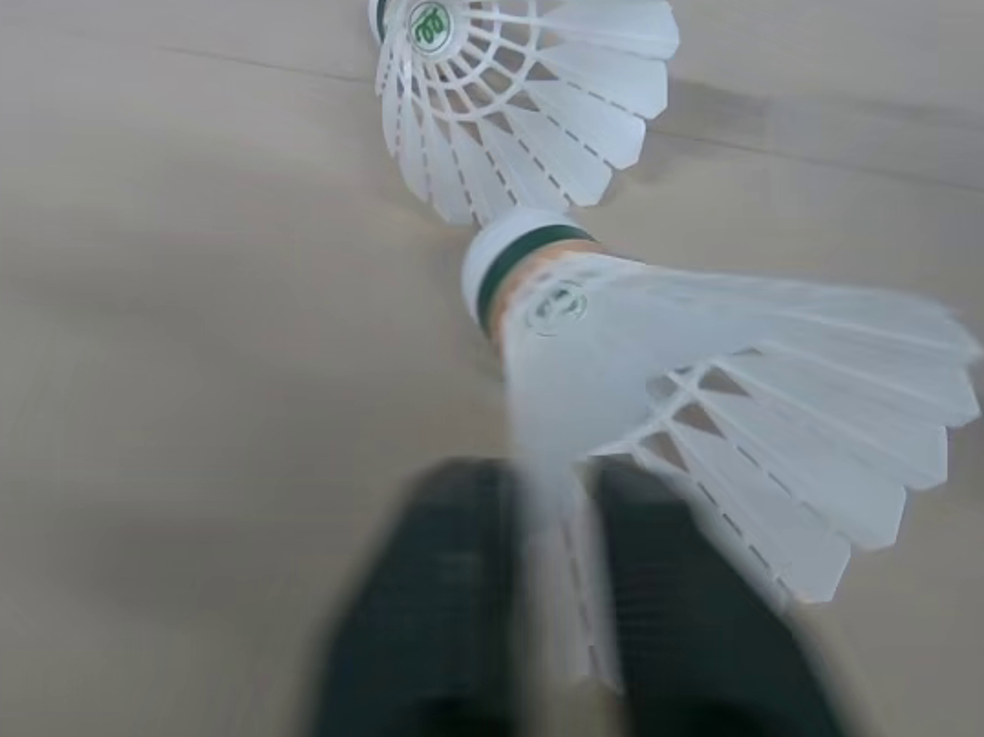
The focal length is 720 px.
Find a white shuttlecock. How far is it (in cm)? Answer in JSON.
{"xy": [520, 81], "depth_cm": 17.4}
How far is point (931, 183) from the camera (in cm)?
18.8
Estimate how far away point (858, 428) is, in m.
0.109
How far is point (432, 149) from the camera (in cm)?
17.6
